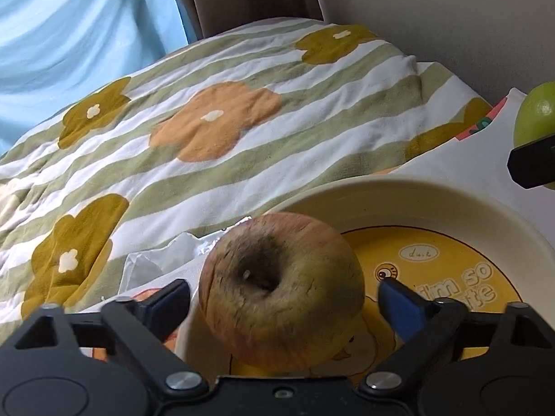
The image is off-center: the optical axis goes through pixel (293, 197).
Give me the signed offset of the brownish apple from the camera along each of the axes x forward, y left, z up, in mm. (133, 1, -31)
